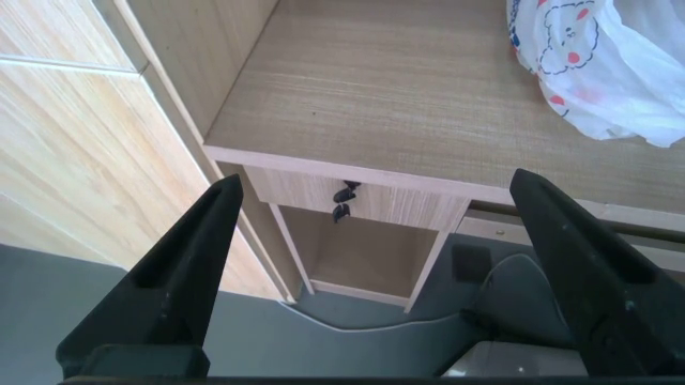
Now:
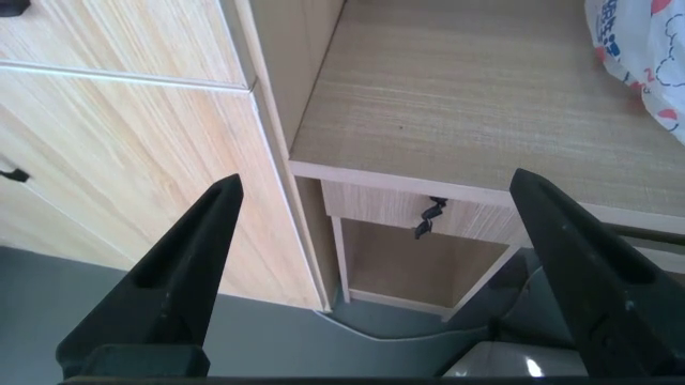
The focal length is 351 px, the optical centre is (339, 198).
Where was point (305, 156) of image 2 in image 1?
[219, 141]
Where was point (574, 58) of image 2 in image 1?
[493, 48]
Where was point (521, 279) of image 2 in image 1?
[484, 272]
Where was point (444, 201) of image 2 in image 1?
[356, 185]
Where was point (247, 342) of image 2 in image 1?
[212, 333]
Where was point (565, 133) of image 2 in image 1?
[471, 118]
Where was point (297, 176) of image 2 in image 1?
[218, 162]
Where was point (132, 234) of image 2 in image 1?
[86, 224]
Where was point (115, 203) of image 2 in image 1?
[58, 190]
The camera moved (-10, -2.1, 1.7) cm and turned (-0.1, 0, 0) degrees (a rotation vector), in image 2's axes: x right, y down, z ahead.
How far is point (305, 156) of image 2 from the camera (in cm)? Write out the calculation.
In image 1: (219, 141)
Lens distortion: small
Without the rotation = (219, 141) rotated by (0.1, 0, 0) degrees = (219, 140)
Shift in x = 219 - 305 = -86 px
Pixels from centre = 219 - 339 = -120 px
Depth = (focal length * move right - pixels from centre * move ahead) / shift = (351 * (-10) - (-120) * 1.7) / (-86) = (-3510 - (-204)) / (-86) = -3306 / (-86) = 38.4 cm
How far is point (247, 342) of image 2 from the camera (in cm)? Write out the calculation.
In image 1: (212, 333)
Lens distortion: small
Without the rotation = (212, 333) rotated by (0.1, 0, 0) degrees = (212, 332)
Shift in x = 212 - 247 = -35 px
Pixels from centre = 212 - 339 = -127 px
Depth = (focal length * move right - pixels from centre * move ahead) / shift = (351 * (-10) - (-127) * 1.7) / (-35) = (-3510 - (-215.9)) / (-35) = -3294.1 / (-35) = 94.1 cm
